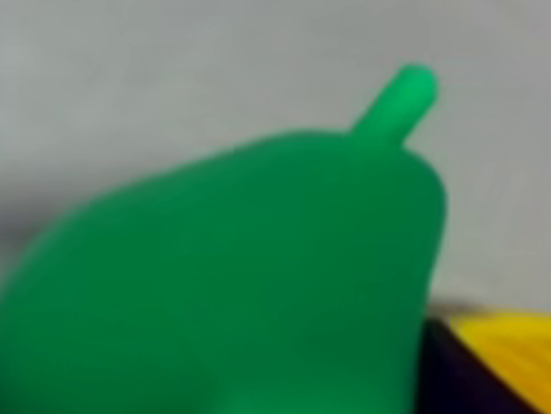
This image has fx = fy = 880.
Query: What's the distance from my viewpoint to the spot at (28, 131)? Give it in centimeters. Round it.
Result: approximately 35 centimeters
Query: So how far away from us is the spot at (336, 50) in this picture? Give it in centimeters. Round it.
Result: approximately 39 centimeters
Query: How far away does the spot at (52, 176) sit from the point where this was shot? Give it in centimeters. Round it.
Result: approximately 35 centimeters
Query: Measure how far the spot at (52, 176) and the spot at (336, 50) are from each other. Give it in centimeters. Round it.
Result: approximately 14 centimeters
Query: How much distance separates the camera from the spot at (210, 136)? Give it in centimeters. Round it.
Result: approximately 37 centimeters
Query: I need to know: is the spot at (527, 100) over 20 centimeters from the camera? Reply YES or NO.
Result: YES
